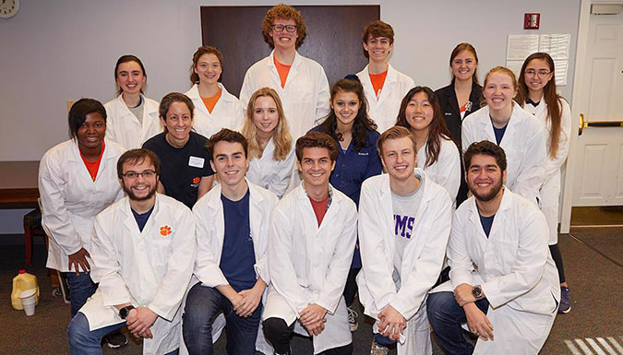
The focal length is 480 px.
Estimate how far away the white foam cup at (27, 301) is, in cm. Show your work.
Endpoints: (27, 289), (29, 316)
Actual size ≈ 18.6 cm
Apparent size = √((29 - 27)² + (316 - 289)²) = 27 px
Distance = focal length · actual size / apparent size = 480 · 18.6 / 27 = 330.7 cm
